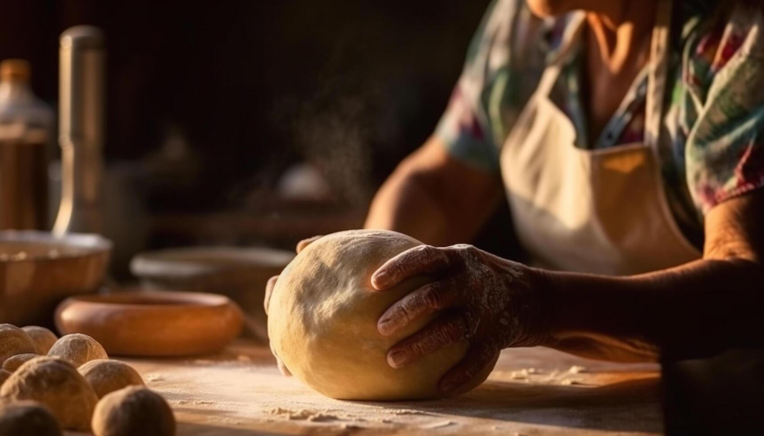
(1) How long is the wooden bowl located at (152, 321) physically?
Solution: approximately 22 centimetres
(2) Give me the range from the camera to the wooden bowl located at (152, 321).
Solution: approximately 171 centimetres
